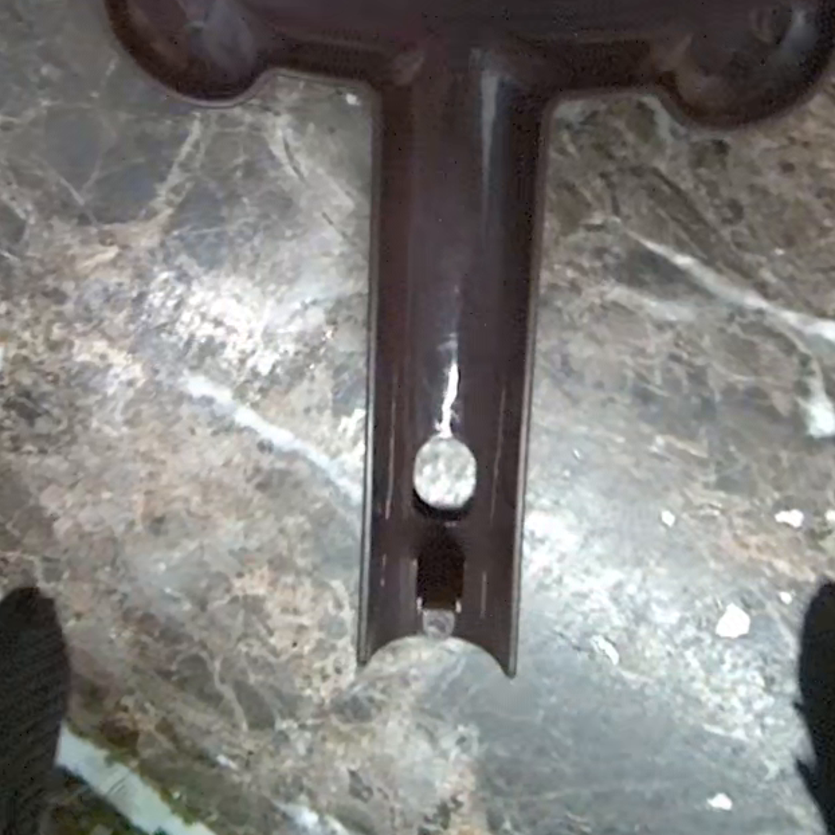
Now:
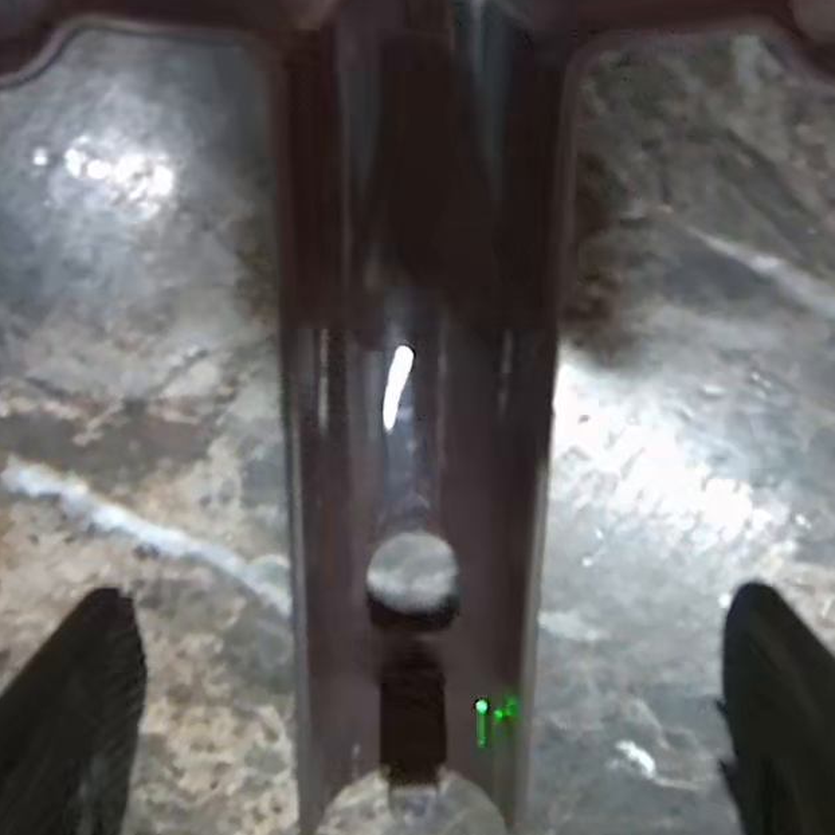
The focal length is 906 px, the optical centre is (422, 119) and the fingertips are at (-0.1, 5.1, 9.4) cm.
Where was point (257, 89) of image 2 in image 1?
[364, 125]
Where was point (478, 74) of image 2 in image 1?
[496, 124]
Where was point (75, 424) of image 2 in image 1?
[229, 347]
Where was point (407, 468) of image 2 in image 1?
[444, 392]
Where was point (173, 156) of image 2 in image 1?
[308, 168]
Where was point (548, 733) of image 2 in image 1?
[537, 620]
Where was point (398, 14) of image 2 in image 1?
[448, 85]
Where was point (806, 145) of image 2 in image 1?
[705, 181]
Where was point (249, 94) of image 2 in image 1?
[358, 130]
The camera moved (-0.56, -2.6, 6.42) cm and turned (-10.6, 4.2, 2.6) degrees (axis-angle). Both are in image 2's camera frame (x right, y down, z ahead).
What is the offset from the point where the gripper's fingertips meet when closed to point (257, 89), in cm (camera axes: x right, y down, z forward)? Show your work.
Same point in image 1: (364, 125)
Lens distortion: small
With the camera's turn undone = (364, 125) rotated by (10.6, -4.2, -2.6) degrees = (292, -41)
Shift in y = -41 - 89 = -130 px
Pixels from centre = -41 - 119 = -160 px
Depth = (focal length · move down - pixels from centre · move ahead) / shift = (906 · (-2.6) - (-160) · 6.42) / (-130) = (-2355.6 - (-1027.2)) / (-130) = -1328.4 / (-130) = 10.2 cm
Right of the camera = (x - centre x) · depth / focal length = (257 - 422) · 10.2 / 906 = -1.9 cm
Down from the camera = (y - centre y) · depth / focal length = (89 - 119) · 10.2 / 906 = -0.3 cm
From the fingertips = (right, down, depth) - fingertips = (-1.9, -0.3, 10.2) - (-0.1, 5.1, 9.4) = (-1.8, -5.4, 0.8) cm
If I closed now, would that point be between the fingertips? no
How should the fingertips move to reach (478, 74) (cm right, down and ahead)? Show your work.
Same point in image 1: (496, 124)
Lens distortion: small
With the camera's turn undone = (496, 124) rotated by (10.6, -4.2, -2.6) degrees = (426, -47)
Shift in y = -47 - 74 = -121 px
Pixels from centre = -47 - 119 = -166 px
Depth = (focal length · move down - pixels from centre · move ahead) / shift = (906 · (-2.6) - (-166) · 6.42) / (-121) = (-2355.6 - (-1065.72)) / (-121) = -1289.88 / (-121) = 10.7 cm
Right of the camera = (x - centre x) · depth / focal length = (478 - 422) · 10.7 / 906 = 0.7 cm
Down from the camera = (y - centre y) · depth / focal length = (74 - 119) · 10.7 / 906 = -0.5 cm
From the fingertips = (right, down, depth) - fingertips = (0.7, -0.5, 10.7) - (-0.1, 5.1, 9.4) = (0.8, -5.6, 1.3) cm
If I closed now, would that point be between the fingertips? no
